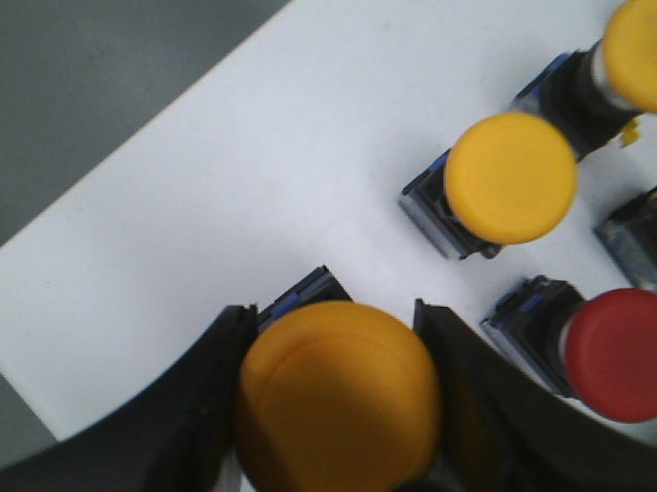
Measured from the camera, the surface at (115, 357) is 22.0 cm away.
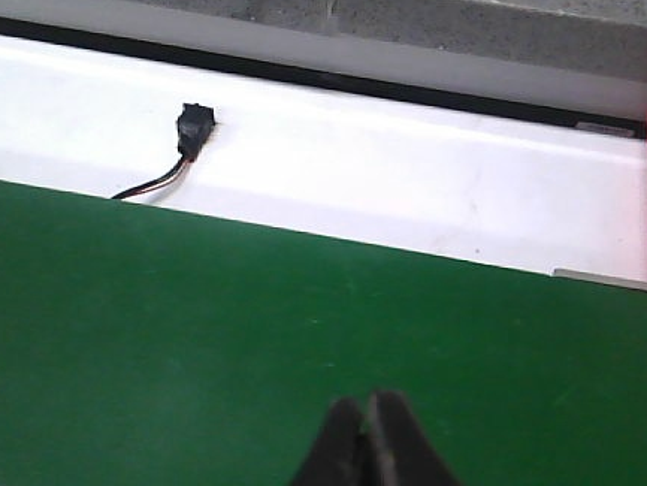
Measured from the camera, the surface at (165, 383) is 32.3 cm away.
